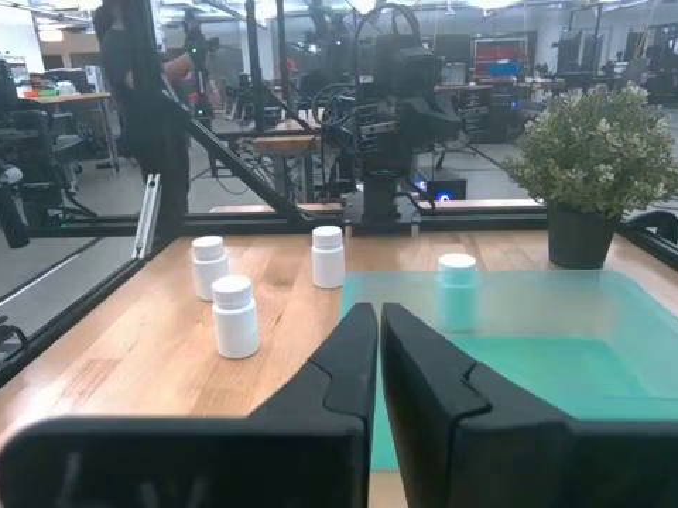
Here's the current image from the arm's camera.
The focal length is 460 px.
(1) Hit the bottle located at (236, 325) sideways toward the nearest side edge of the frame. Which way is that, right or left?
a: left
b: right
Solution: a: left
(2) If this photo were turned upside down, which would then appear lower in it: the bottle located at (236, 325) or the cap located at (326, 233)?
a: the bottle
b: the cap
Solution: b: the cap
